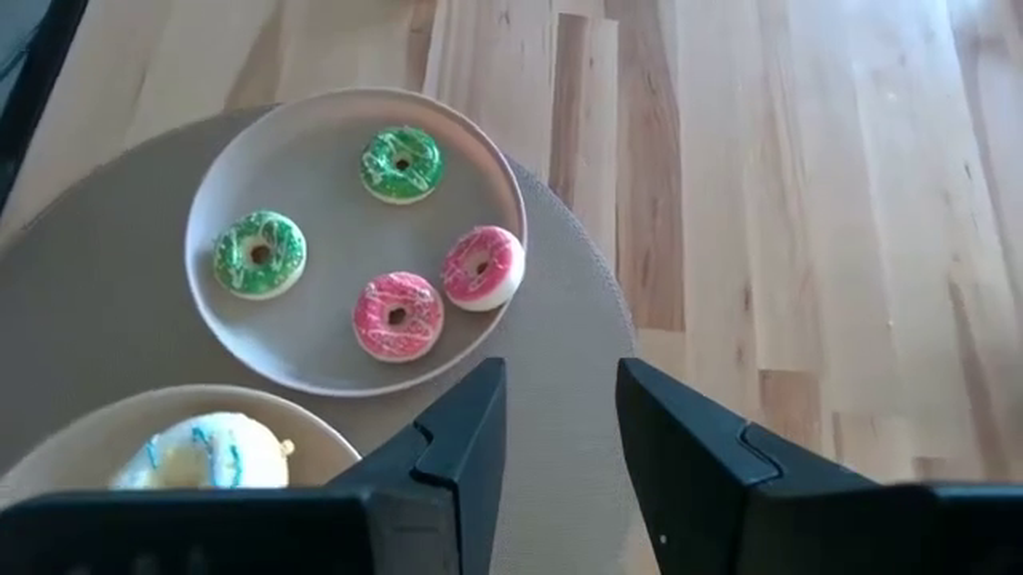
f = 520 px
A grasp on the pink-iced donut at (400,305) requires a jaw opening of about 4.7 centimeters.
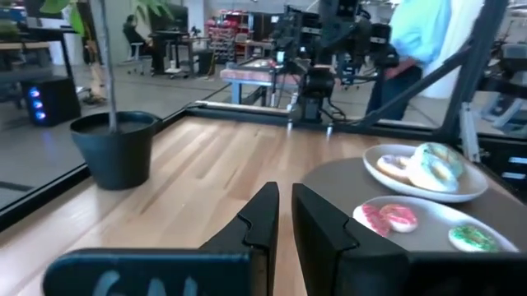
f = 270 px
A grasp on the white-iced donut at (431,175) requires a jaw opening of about 7.5 centimeters.
